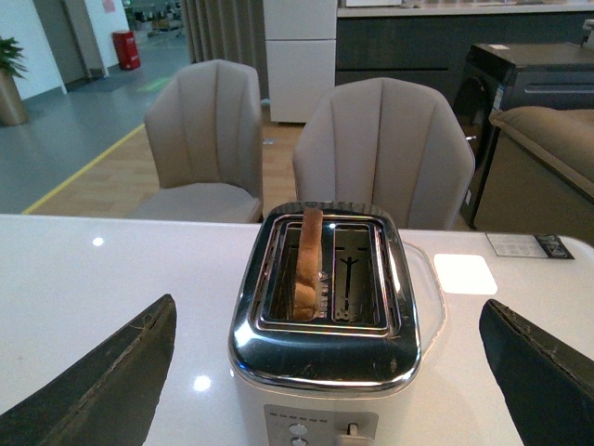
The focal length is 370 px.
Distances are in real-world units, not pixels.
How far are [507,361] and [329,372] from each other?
0.191 meters

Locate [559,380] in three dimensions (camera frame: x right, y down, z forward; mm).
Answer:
(53, 31, 73)

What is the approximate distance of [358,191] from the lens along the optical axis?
110.1 cm

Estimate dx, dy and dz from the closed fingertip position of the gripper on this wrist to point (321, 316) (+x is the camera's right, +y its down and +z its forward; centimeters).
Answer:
(1.3, 5.2, 21.0)

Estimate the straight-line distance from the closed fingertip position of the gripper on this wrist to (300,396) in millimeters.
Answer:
190

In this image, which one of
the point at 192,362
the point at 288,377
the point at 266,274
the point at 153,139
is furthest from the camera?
the point at 153,139

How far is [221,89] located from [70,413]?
4.349 ft

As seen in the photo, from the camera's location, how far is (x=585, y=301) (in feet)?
1.889

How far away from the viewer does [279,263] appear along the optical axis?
36.5cm

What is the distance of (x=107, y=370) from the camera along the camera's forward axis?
0.232 feet

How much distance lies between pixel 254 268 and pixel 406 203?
2.793ft

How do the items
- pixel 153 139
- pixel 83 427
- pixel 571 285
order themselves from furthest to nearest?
pixel 153 139 > pixel 571 285 > pixel 83 427

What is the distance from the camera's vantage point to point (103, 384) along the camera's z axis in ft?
0.224

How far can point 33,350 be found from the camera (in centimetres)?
51.3

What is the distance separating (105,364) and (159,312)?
0.019 meters

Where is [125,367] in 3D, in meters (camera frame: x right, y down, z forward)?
(-0.035, 0.028, 0.074)

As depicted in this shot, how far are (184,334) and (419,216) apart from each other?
0.805 metres

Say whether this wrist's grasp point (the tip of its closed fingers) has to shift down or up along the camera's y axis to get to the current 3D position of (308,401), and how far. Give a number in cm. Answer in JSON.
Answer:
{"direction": "down", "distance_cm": 10.3}

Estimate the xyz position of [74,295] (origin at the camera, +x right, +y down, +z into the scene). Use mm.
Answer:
(-367, 114, 605)

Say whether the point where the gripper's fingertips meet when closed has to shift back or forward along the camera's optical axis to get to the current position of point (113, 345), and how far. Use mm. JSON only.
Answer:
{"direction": "back", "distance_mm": 23}

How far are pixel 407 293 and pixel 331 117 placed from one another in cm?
77.3

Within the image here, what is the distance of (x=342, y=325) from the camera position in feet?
0.968

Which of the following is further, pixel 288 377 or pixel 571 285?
pixel 571 285

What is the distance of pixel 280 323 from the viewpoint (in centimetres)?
29.7

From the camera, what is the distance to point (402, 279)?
342mm

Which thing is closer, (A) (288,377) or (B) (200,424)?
(A) (288,377)
